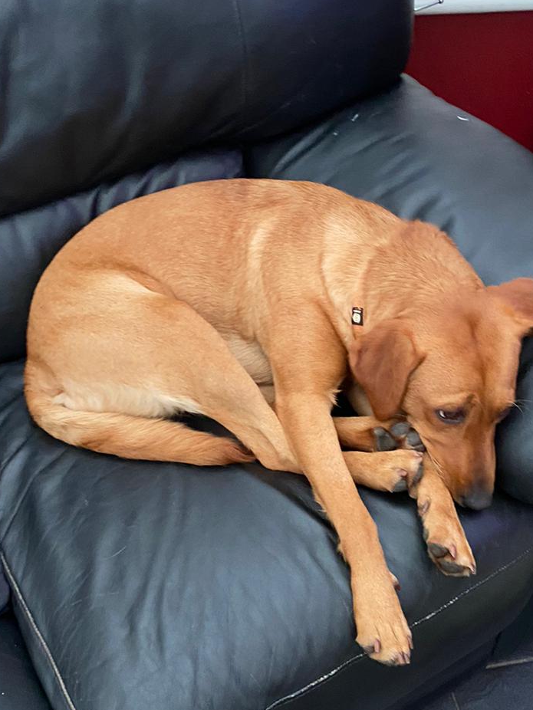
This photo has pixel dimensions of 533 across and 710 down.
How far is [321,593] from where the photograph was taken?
1.31m

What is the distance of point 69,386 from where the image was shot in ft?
5.51

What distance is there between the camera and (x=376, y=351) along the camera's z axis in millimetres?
1398

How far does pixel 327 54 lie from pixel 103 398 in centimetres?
84

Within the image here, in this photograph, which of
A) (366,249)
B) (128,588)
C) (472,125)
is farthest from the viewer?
(472,125)

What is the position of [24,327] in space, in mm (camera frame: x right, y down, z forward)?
(-486, -54, 1858)

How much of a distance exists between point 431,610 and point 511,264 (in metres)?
0.63

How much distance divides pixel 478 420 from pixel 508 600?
0.32 metres

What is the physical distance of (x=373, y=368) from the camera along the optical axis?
1396mm

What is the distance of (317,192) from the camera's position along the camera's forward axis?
1.75 m

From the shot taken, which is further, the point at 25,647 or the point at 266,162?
the point at 266,162

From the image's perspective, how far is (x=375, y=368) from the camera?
4.58ft

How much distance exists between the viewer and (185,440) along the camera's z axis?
151 cm

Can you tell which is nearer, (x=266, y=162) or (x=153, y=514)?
(x=153, y=514)

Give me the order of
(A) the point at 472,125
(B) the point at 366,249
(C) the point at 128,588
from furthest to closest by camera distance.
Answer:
(A) the point at 472,125, (B) the point at 366,249, (C) the point at 128,588

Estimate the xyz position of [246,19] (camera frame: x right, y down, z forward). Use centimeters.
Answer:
(-4, -65, 177)

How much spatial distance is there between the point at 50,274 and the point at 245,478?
58cm

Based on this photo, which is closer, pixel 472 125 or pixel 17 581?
pixel 17 581

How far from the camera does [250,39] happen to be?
1.79 m

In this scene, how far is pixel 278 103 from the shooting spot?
1.90 m

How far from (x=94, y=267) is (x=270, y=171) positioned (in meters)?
0.51

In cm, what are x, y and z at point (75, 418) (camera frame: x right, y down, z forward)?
(-34, 11, 163)

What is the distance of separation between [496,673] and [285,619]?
2.66ft
